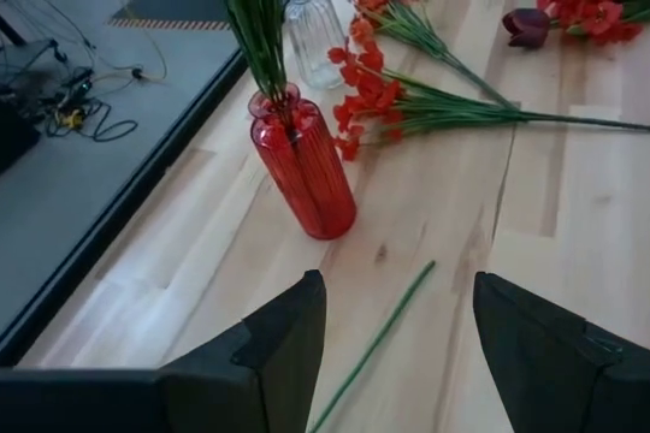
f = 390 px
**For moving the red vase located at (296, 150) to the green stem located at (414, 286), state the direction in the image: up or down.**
Down.

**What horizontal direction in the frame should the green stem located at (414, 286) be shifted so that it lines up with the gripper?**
Left.

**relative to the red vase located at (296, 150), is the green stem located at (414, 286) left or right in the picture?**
Right.

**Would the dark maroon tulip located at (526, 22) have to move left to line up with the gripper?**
Yes.

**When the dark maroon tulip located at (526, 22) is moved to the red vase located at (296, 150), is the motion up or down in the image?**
Down.

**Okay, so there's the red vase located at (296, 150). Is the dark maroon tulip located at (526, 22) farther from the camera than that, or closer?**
Farther.

